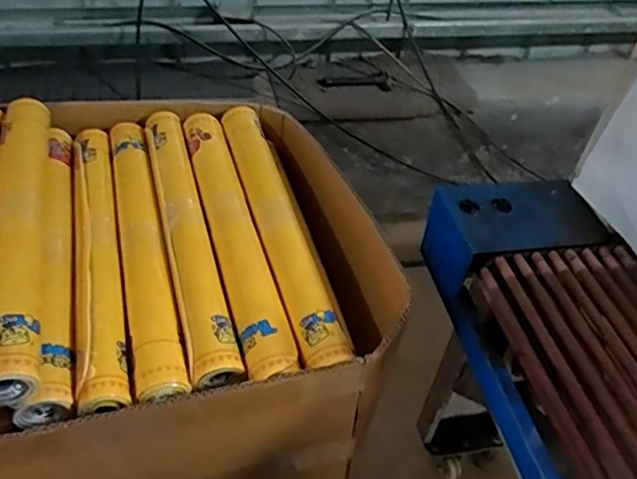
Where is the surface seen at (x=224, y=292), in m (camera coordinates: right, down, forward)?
(-0.120, 0.067, 0.744)

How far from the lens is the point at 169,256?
773mm

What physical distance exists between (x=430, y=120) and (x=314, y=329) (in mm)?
1054

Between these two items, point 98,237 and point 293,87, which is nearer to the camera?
point 98,237

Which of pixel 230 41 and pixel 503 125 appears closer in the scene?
pixel 230 41

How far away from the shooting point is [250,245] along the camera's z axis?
79.9cm

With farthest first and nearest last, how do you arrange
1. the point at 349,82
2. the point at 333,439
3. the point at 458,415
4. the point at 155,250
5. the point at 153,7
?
the point at 349,82 > the point at 153,7 > the point at 458,415 > the point at 155,250 > the point at 333,439

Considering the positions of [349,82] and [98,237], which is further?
[349,82]

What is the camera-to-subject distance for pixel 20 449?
0.540m

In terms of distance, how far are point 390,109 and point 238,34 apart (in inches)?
17.43

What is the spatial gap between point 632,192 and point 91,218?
0.712 m

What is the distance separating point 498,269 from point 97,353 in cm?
48.9

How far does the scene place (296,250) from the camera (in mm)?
769

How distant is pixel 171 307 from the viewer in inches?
28.52

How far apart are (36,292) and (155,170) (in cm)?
27.5

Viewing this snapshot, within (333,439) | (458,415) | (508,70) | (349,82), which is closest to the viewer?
(333,439)

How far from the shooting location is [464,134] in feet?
5.429

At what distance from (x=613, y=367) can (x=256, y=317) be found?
417 mm

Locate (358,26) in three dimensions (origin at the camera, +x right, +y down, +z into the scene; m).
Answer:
(0.105, -0.557, 1.518)

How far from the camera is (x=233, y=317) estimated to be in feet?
2.339

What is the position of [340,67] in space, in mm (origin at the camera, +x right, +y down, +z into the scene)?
(64, -489, 1651)

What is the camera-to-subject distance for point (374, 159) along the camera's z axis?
1644mm

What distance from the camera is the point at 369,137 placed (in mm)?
1601
